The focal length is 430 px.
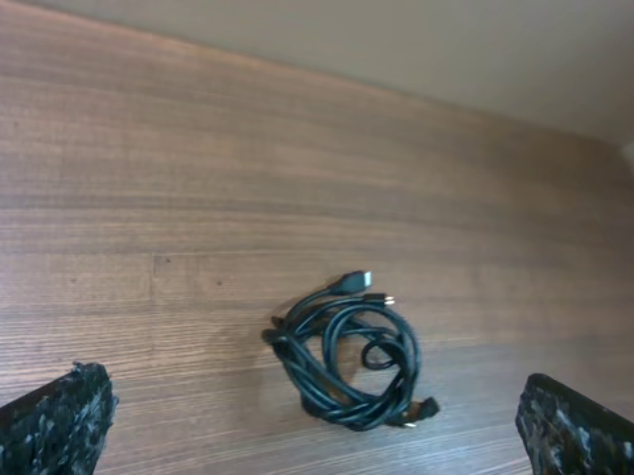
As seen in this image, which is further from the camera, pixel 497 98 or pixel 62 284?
pixel 497 98

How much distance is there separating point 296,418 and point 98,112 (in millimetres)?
337

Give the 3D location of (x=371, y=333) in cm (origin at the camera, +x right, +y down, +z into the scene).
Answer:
(5.0, 8.7, 38.8)

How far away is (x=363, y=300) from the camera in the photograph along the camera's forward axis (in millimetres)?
391

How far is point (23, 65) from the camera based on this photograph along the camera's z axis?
1.317ft

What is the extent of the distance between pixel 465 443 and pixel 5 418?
16.87 inches

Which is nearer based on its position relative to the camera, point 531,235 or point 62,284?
point 62,284

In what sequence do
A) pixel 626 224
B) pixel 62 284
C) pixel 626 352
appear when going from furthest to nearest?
1. pixel 626 224
2. pixel 626 352
3. pixel 62 284

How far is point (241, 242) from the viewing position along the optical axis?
41.1 centimetres

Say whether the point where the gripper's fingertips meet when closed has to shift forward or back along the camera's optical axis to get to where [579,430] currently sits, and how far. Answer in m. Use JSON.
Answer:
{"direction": "back", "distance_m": 0.021}

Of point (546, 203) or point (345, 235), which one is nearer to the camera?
point (345, 235)

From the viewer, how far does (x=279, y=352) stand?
334 mm

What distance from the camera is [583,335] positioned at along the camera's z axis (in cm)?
56.1

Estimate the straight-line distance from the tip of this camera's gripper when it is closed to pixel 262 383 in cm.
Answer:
27.8

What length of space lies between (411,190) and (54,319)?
413 mm

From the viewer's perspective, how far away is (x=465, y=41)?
23.22 inches

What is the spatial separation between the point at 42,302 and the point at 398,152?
439 mm

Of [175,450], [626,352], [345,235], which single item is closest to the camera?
[175,450]

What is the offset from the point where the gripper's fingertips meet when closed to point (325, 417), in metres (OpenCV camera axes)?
(0.006, 0.096, 0.212)

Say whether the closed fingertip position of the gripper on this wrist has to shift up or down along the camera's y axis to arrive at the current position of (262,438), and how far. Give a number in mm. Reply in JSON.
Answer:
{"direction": "down", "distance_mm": 124}

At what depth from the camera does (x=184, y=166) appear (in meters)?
0.424

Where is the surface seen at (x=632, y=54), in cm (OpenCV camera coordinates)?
(49.9, -29.0, 66.5)

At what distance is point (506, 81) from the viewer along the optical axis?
0.673 m

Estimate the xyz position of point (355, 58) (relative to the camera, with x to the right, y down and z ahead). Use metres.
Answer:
(0.053, -0.244, 0.582)

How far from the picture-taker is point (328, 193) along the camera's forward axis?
0.488 m

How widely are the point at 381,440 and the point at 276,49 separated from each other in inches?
18.32

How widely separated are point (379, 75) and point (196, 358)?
1.542ft
